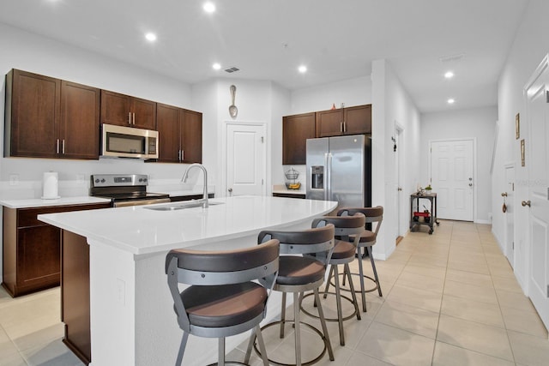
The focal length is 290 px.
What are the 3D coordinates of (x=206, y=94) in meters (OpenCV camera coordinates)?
(-1.16, -1.51, 4.86)

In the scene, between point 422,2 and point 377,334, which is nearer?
point 377,334

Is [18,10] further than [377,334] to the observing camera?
Yes

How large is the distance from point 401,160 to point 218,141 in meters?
3.24

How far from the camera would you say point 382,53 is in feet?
12.4

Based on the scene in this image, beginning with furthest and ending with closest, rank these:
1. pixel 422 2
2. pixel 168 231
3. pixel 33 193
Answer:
pixel 33 193, pixel 422 2, pixel 168 231

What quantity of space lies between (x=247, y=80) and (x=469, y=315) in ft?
14.1

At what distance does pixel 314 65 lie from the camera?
166 inches

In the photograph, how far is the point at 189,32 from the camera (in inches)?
128

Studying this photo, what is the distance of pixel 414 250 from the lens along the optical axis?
4.38 metres

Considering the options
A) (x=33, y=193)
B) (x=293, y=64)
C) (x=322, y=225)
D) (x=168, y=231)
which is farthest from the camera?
(x=293, y=64)

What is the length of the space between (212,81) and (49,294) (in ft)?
11.9

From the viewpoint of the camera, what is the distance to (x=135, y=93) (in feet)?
14.0

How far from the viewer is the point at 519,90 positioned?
10.0 feet

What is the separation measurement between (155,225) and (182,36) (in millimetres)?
2678

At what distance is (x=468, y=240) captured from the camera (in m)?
5.01

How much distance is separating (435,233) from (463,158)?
246 cm

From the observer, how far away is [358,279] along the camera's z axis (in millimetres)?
3164

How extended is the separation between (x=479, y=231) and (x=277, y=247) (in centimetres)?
628

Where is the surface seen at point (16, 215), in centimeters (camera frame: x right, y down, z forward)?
(-239, 30, 265)

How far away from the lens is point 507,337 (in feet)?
6.73

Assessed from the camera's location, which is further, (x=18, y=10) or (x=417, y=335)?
(x=18, y=10)

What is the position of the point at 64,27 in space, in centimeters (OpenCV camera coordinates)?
(-231, -171, 314)
